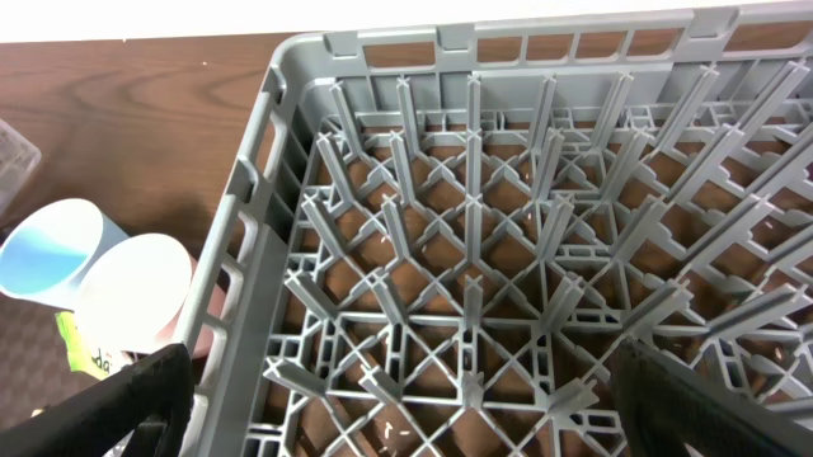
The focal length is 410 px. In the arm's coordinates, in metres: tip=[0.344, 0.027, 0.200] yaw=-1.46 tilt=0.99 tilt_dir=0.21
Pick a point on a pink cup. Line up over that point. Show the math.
Pink cup: pixel (134, 287)
Spot straight below the gripper: (447, 441)
Gap right in the image ≈ -0.192 m
Gap up in the image ≈ 0.082 m
Image right, in the arm's axes = (cos(yaw), sin(yaw)) = (cos(-1.46), sin(-1.46)) = (0.111, -0.994)
Image up, in the arm's axes = (-sin(yaw), cos(yaw)) = (0.994, 0.111)
Move = gap right · image right + gap up · image up = -0.192 · (0.111, -0.994) + 0.082 · (0.994, 0.111) = (0.060, 0.200) m
Target = tip + move = (0.344, 0.027) + (0.060, 0.200) = (0.404, 0.227) m
Length of the move = √(0.060² + 0.200²) = 0.209 m
Lined up already (within 0.02 m)? 0.209 ≥ 0.02, so no
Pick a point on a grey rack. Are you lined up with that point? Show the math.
Grey rack: pixel (489, 108)
Spot straight below the gripper: (447, 441)
Gap right in the image ≈ 0.052 m
Gap up in the image ≈ 0.273 m
Image right, in the arm's axes = (cos(yaw), sin(yaw)) = (cos(-1.46), sin(-1.46)) = (0.111, -0.994)
Image up, in the arm's axes = (-sin(yaw), cos(yaw)) = (0.994, 0.111)
Move = gap right · image right + gap up · image up = 0.052 · (0.111, -0.994) + 0.273 · (0.994, 0.111) = (0.277, -0.021) m
Target = tip + move = (0.344, 0.027) + (0.277, -0.021) = (0.621, 0.006) m
Length of the move = √(0.277² + (-0.021)²) = 0.278 m
Lined up (within 0.02 m)? 0.278 ≥ 0.02, so no
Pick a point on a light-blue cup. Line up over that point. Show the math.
Light-blue cup: pixel (55, 245)
Spot straight below the gripper: (447, 441)
Gap right in the image ≈ -0.289 m
Gap up in the image ≈ 0.128 m
Image right, in the arm's axes = (cos(yaw), sin(yaw)) = (cos(-1.46), sin(-1.46)) = (0.111, -0.994)
Image up, in the arm's axes = (-sin(yaw), cos(yaw)) = (0.994, 0.111)
Move = gap right · image right + gap up · image up = -0.289 · (0.111, -0.994) + 0.128 · (0.994, 0.111) = (0.095, 0.301) m
Target = tip + move = (0.344, 0.027) + (0.095, 0.301) = (0.439, 0.328) m
Length of the move = √(0.095² + 0.301²) = 0.316 m
Lined up already (within 0.02 m)? 0.316 ≥ 0.02, so no
